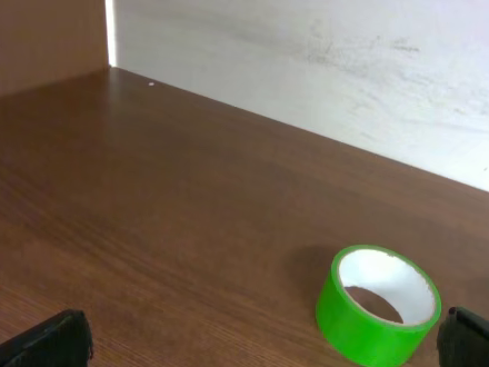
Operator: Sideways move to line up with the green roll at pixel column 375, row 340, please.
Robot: For the green roll at pixel column 375, row 340: 7.6 centimeters right.
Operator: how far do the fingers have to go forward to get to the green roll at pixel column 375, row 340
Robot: 12.0 centimeters.
